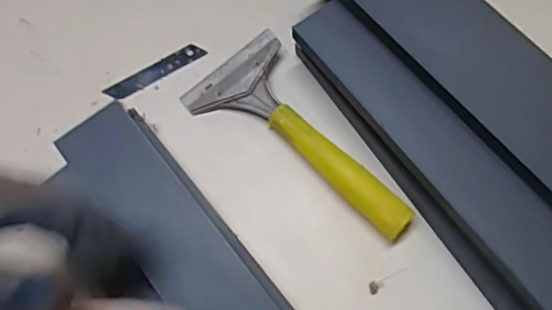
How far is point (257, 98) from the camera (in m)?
0.424
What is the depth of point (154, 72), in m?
0.479
